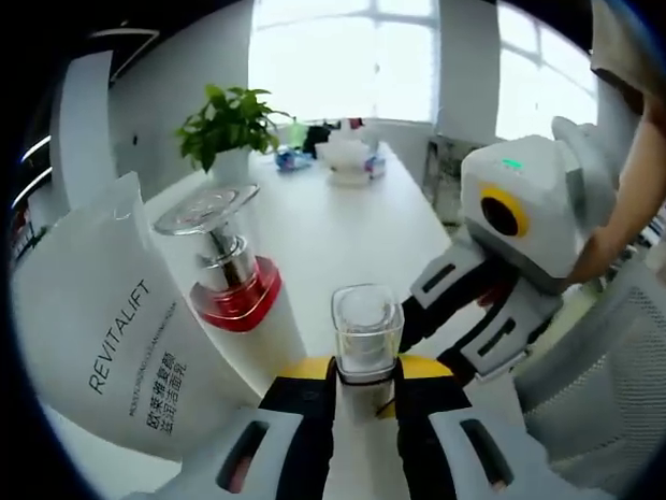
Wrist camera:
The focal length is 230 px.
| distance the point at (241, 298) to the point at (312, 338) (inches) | 5.8 |
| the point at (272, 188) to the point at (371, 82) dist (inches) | 65.7 |
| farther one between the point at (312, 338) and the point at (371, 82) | point at (371, 82) |
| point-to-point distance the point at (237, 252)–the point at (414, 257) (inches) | 10.9 |
